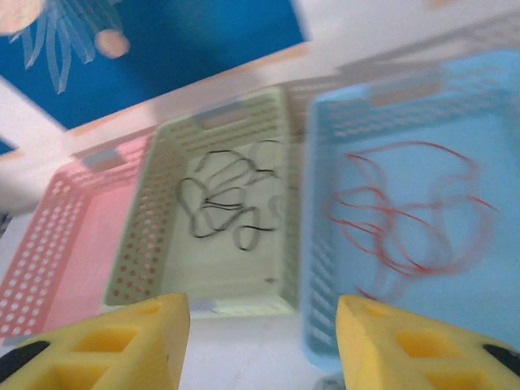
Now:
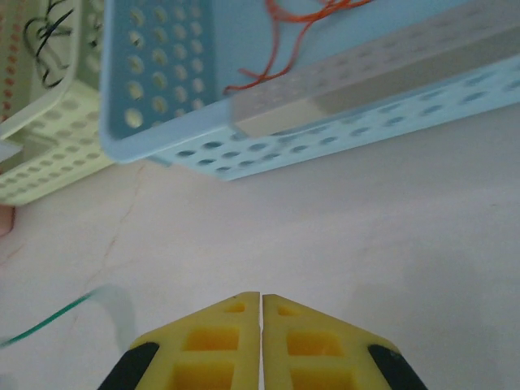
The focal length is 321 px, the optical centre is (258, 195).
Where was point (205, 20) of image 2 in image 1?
[333, 243]
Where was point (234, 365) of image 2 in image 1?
on the gripper
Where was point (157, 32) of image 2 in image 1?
[320, 267]
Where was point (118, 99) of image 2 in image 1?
[309, 321]
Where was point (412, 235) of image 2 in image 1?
out of view
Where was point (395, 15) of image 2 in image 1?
[460, 292]
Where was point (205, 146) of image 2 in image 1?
hidden
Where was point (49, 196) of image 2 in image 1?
hidden
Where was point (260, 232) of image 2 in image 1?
out of view
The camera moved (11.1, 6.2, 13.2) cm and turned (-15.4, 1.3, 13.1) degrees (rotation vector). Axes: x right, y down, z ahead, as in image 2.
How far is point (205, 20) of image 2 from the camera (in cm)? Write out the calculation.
In image 1: (333, 243)
Lens distortion: small
Corrected for the turn = (333, 243) rotated by (15.4, -1.3, -13.1) degrees = (325, 139)
Disparity in x = 325 - 205 = 120 px
Pixels from centre = 325 - 258 = 67 px
Depth = (focal length * move right - pixels from centre * move ahead) / disparity = (321 * 11.1 - 67 * 13.2) / 120 = (3563.1 - 884.4) / 120 = 2678.7 / 120 = 22.3 cm
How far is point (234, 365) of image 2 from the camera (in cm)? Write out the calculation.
In image 1: it moves with the camera, so can't triangulate
Depth by eye ≈ 5.8 cm
